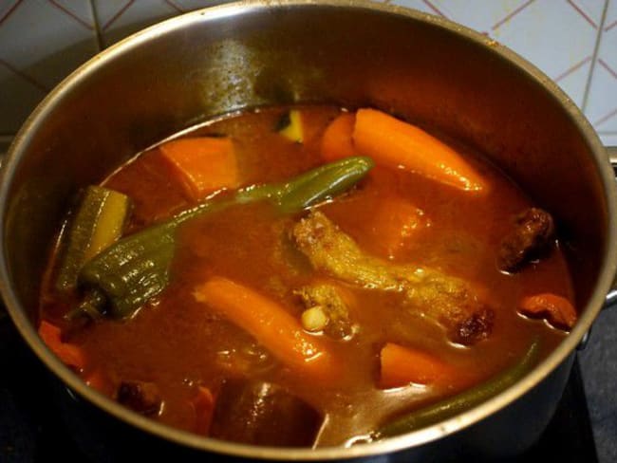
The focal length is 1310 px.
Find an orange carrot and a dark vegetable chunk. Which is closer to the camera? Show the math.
Orange carrot: at (268, 326), depth ≈ 56.5 cm
Dark vegetable chunk: at (263, 416), depth ≈ 51.2 cm
Depths: 51.2 < 56.5
Closer: dark vegetable chunk
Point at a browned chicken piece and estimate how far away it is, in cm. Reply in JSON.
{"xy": [396, 278], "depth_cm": 58.2}
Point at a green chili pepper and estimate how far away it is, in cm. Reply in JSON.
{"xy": [157, 242], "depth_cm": 59.4}
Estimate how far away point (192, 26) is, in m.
0.622
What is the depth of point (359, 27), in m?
0.638
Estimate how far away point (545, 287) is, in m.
0.593
